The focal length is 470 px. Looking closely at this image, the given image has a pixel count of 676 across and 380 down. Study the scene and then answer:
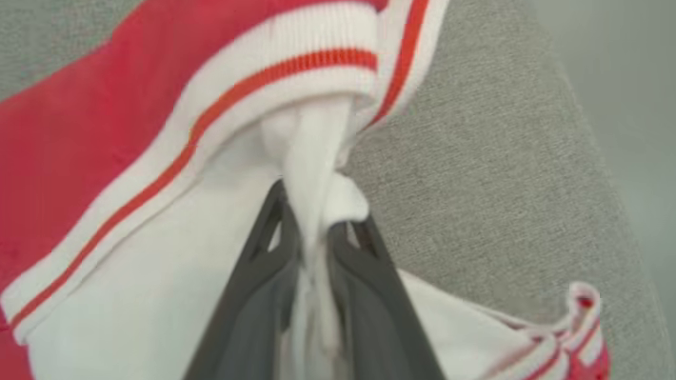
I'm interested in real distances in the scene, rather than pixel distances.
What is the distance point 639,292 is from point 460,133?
0.12 m

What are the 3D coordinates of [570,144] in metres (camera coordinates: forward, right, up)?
(0.248, 0.117, 0.023)

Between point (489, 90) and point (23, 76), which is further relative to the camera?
point (489, 90)

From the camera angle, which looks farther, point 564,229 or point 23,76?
point 564,229

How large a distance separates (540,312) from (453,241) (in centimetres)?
5.1

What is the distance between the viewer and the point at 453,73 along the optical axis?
238 mm

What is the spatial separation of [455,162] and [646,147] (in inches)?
17.48

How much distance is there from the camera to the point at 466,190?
229 mm

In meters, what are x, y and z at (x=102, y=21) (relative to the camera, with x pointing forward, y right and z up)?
(0.209, -0.112, 0.080)

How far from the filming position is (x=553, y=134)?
246 mm

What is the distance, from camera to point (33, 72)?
20.0cm

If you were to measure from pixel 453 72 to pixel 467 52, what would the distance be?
0.01m

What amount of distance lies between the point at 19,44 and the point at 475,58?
22.2 cm

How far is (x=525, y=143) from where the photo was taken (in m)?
0.24

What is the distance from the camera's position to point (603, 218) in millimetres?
246

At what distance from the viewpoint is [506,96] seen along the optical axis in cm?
24.2

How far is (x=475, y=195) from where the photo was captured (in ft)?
0.75

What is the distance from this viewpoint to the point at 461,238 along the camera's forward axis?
225 millimetres

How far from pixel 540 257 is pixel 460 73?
0.314ft

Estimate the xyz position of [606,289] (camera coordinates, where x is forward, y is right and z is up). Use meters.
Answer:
(0.240, 0.128, -0.047)
